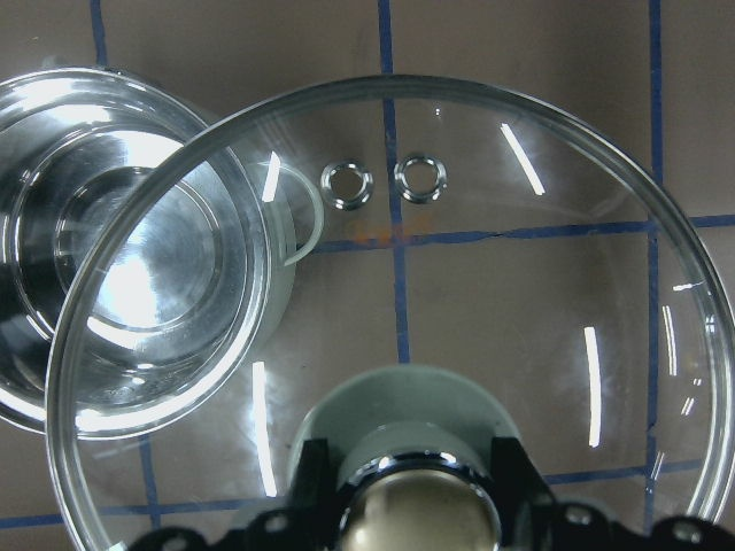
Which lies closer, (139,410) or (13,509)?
(139,410)

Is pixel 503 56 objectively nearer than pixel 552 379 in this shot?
Yes

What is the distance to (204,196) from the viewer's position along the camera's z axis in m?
0.428

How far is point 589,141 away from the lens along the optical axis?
187 mm

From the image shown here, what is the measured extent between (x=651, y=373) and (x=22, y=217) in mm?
563

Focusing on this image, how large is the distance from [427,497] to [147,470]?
0.448 m

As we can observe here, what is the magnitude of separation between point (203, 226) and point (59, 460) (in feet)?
0.897

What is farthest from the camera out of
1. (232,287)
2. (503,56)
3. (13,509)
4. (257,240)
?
(13,509)

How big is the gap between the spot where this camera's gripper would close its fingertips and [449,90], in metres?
0.129

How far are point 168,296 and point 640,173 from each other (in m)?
0.373

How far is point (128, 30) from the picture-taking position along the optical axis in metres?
0.445

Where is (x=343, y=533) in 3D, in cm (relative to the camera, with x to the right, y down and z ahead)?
(-0.7, 6.2, 12.5)

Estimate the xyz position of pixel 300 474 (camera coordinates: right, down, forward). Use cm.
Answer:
(-1.8, 5.0, 13.1)

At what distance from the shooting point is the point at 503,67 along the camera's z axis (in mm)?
460

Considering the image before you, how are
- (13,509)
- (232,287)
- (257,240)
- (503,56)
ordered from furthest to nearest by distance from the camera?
(13,509), (503,56), (232,287), (257,240)

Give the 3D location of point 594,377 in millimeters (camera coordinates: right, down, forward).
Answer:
(206, 99, 497)

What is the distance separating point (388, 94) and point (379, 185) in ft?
0.905

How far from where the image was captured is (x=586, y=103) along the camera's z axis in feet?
1.532

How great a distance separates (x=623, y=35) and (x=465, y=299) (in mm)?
268

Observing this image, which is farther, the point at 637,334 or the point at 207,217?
the point at 637,334

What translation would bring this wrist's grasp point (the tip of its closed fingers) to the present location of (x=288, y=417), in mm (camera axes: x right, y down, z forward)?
(-90, 74, 330)

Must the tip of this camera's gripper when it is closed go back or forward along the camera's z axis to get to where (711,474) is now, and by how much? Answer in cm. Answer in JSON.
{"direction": "forward", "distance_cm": 3.6}

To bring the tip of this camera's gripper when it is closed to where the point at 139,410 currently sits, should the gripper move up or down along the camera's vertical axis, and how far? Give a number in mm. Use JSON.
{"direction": "down", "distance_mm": 36}

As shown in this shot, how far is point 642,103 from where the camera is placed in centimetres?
46.9

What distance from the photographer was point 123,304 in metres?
0.444

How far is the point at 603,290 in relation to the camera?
48.7 cm

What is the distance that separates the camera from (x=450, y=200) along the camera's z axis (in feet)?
1.547
